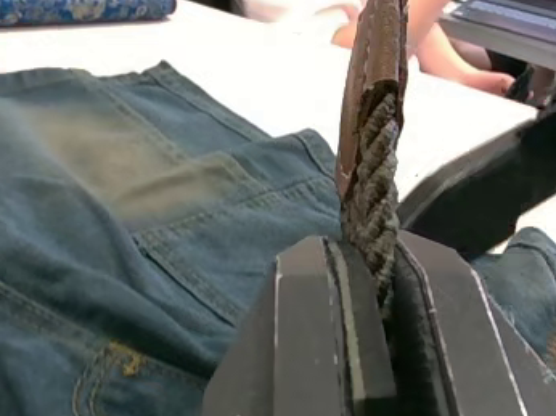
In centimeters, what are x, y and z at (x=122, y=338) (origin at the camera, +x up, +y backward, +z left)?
(-5.1, -24.9, 6.1)

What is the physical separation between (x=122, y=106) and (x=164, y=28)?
11.19 inches

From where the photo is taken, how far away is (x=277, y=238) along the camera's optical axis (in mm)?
354

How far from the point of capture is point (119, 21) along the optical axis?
2.353 feet

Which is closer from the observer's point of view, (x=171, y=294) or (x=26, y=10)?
(x=171, y=294)

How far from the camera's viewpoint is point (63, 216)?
315 mm

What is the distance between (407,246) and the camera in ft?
0.256

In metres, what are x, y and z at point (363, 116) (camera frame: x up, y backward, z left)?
(0.013, -0.092, -0.012)

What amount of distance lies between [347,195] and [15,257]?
0.714ft

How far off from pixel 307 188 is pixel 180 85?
0.607ft

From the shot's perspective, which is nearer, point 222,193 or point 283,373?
point 283,373

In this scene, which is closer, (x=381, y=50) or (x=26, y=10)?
(x=381, y=50)

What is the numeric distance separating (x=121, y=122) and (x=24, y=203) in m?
0.151

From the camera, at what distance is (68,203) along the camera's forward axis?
1.068 feet

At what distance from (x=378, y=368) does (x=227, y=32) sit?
73.5 centimetres

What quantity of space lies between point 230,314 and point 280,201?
4.47 inches

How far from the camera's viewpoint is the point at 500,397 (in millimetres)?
58

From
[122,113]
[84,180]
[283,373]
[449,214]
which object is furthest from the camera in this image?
[122,113]

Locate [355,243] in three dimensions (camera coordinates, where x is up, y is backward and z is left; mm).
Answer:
(-5, -84, -10)

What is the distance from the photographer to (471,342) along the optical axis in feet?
0.207

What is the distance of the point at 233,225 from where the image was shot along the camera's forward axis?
0.355 metres

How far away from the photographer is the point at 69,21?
0.674m

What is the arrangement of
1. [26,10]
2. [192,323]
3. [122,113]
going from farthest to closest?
[26,10] > [122,113] > [192,323]
